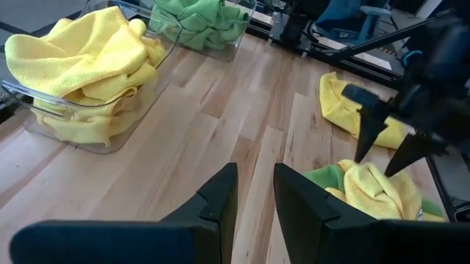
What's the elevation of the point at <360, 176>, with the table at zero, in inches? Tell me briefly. Its height is 2.4 inches.
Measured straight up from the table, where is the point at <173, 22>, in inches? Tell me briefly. Its height is 2.0 inches.
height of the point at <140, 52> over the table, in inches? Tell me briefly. It's 5.1 inches up.
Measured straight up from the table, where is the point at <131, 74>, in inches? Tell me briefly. It's 4.4 inches up.
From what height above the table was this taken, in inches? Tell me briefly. It's 12.4 inches up.
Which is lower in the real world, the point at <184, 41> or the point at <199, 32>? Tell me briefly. It's the point at <184, 41>.
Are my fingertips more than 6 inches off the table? yes
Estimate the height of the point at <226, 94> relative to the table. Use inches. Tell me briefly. It's 0.0 inches up.
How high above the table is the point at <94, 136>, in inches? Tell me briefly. It's 1.6 inches up.
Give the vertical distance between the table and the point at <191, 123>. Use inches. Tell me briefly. It's 0.0 inches up.
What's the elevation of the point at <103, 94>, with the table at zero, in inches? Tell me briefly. Its height is 3.8 inches.
